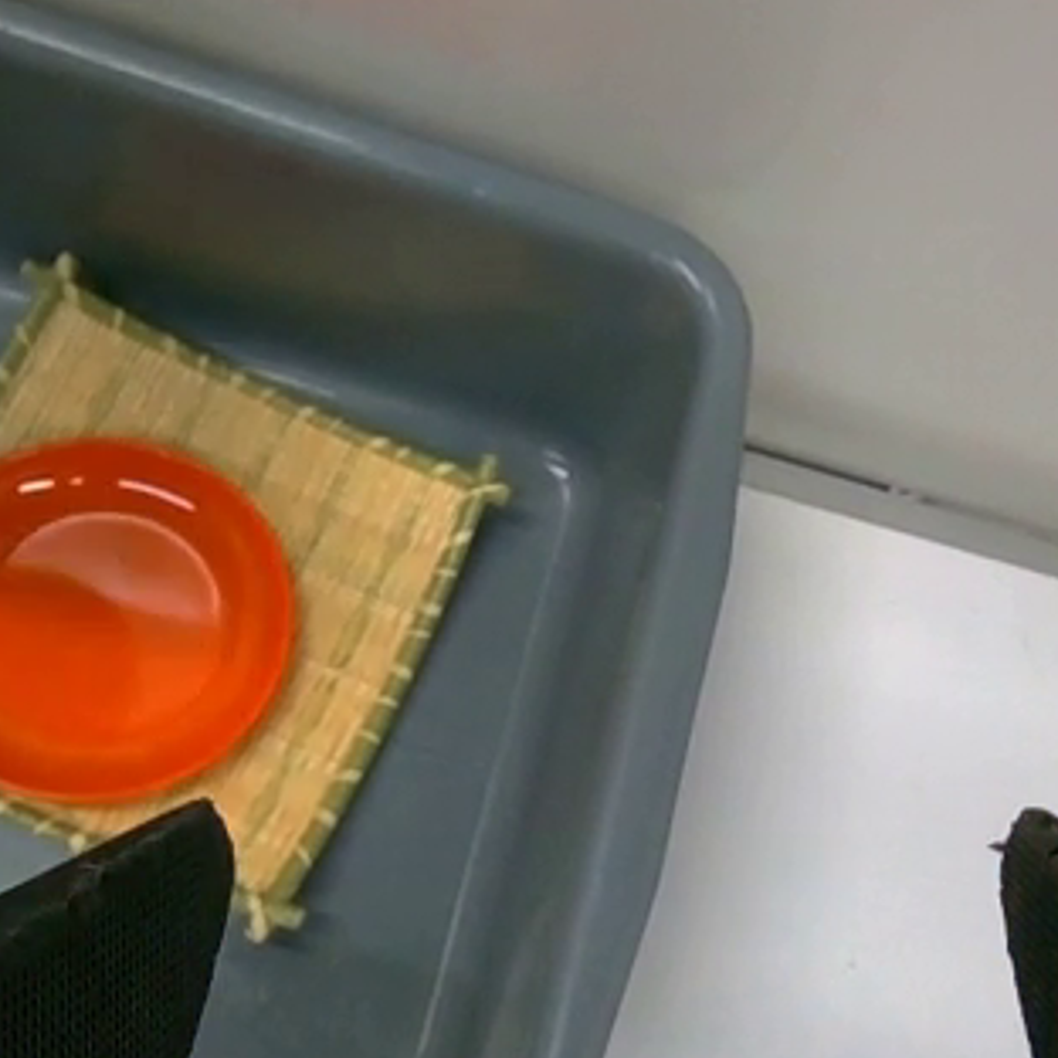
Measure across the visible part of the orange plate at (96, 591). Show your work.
True span ≈ 14.9 cm
Edges: (60, 446), (119, 798)
Span in the image = √((119 - 60)² + (798 - 446)²) = 357 px
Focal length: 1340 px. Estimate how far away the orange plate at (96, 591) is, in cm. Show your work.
Depth = focal length × true span / span in the image = 1340 × 14.9 / 357 = 55.9 cm
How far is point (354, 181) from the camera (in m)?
0.489
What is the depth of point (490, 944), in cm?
53.1
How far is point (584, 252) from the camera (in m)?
0.496
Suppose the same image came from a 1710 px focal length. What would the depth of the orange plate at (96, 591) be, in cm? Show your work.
Depth = focal length × true span / span in the image = 1710 × 14.9 / 357 = 71.4 cm
